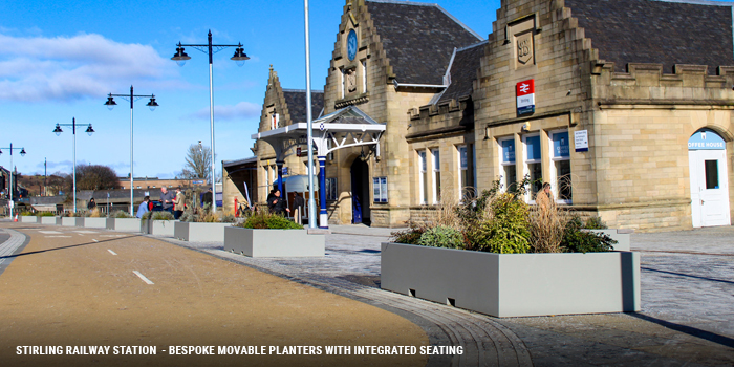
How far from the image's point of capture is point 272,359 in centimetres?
611

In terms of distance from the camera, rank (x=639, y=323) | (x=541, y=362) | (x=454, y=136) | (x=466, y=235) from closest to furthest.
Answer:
(x=541, y=362), (x=639, y=323), (x=466, y=235), (x=454, y=136)

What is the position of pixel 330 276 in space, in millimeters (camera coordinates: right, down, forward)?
(-690, 1769, 12594)

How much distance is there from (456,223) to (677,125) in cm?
1340

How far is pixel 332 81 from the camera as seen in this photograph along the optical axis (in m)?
33.5

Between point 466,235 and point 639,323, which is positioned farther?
point 466,235

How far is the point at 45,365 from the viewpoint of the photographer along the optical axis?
5.81 m

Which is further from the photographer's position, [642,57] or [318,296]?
[642,57]

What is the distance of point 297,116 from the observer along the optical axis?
41625 mm

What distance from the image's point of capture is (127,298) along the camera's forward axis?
9.84 meters

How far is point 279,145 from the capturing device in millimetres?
32719

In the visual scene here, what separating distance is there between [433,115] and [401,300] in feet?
60.6

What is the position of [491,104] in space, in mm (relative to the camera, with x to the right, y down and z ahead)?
(4388, -2796, 23328)

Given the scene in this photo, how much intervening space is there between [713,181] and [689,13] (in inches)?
322

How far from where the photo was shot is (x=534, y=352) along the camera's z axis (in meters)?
6.36

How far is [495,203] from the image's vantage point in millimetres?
9477

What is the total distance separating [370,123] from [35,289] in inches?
772

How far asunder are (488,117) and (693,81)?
660 cm

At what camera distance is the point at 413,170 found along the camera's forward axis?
28938 mm

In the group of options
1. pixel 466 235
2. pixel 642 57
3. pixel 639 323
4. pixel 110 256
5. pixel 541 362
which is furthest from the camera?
pixel 642 57

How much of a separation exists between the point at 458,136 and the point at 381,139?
4.68 meters

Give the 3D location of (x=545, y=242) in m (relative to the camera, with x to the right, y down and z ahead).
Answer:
(2.32, 0.77, 8.58)

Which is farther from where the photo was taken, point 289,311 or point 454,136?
point 454,136
